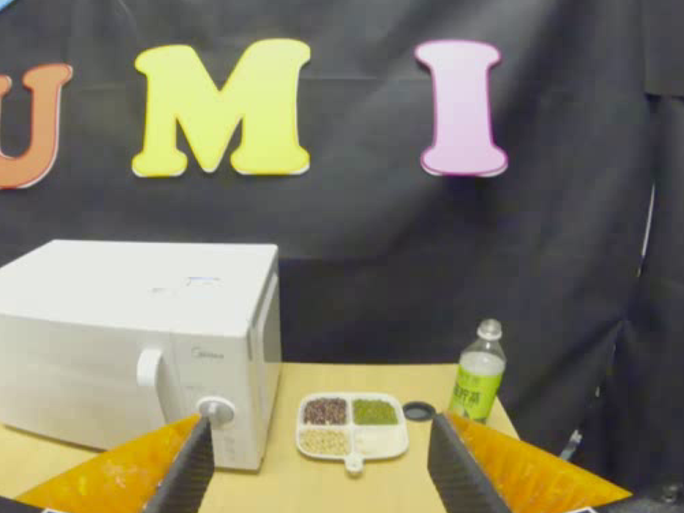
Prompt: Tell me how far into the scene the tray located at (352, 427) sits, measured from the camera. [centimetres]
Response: Approximately 60.8 cm.

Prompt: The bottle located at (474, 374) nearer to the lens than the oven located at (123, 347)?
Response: No.

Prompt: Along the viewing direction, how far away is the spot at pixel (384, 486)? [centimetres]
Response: I'd estimate 49.7 cm.

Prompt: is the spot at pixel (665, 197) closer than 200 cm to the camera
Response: Yes.

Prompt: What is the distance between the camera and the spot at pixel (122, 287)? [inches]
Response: Its depth is about 20.4 in.

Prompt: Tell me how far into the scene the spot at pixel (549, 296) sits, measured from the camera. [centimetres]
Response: About 88.5 cm from the camera.

